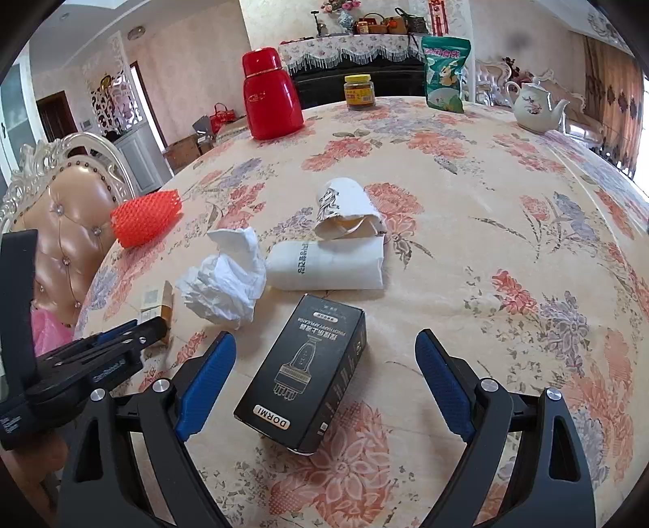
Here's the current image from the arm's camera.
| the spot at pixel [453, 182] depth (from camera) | 28.6 centimetres. |
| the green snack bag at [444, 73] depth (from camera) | 47.8 centimetres. |
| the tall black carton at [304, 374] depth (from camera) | 11.5 centimetres. |
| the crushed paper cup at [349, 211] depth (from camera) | 18.4 centimetres. |
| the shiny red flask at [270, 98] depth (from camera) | 46.4 centimetres. |
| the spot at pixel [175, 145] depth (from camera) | 301.9 centimetres. |
